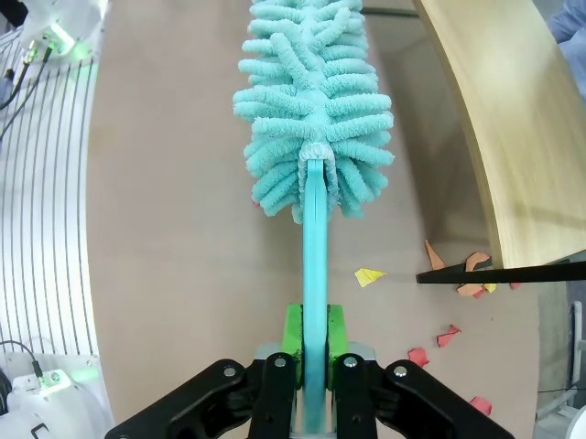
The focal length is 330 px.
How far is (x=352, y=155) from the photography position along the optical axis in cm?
12.8

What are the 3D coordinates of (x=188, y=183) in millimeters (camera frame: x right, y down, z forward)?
(-123, -51, 372)

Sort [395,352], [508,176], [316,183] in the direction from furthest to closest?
[395,352]
[508,176]
[316,183]

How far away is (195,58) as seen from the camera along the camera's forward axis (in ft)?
1.300

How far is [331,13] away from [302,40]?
0.024 meters

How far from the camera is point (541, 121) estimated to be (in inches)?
9.36

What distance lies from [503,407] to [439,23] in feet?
1.608

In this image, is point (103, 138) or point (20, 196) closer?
point (103, 138)

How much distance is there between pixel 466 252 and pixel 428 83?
24.2 centimetres

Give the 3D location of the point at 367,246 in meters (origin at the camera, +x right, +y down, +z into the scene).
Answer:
(0.087, 0.022, 0.375)

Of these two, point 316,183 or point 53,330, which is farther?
point 53,330

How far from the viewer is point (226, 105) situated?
0.388 m

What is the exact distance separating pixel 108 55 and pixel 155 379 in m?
0.453

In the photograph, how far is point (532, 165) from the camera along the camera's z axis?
22.9 cm

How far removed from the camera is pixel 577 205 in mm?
228

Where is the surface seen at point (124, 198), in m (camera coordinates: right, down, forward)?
(-0.204, -0.035, 0.365)

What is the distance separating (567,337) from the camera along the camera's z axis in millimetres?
1182

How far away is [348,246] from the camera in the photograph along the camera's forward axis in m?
0.373

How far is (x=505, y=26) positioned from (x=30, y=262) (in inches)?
31.46

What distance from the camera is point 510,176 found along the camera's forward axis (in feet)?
0.741

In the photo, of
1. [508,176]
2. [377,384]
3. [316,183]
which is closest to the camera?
[377,384]

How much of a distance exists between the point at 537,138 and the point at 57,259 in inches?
27.54

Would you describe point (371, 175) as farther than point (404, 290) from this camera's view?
No
